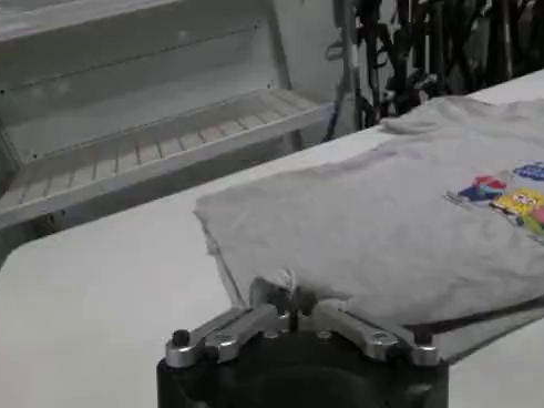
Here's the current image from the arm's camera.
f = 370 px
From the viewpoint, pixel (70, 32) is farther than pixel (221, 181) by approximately four hundred sixty-seven millimetres.
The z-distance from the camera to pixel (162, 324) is three hundred thirty-three millimetres.
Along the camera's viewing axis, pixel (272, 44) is one thousand two hundred fifty-four millimetres out.
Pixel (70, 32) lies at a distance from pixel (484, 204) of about one thousand one hundred forty-seven millimetres.
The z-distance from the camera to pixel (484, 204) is three hundred ninety-two millimetres.
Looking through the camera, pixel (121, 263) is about four hundred thirty-three millimetres away.
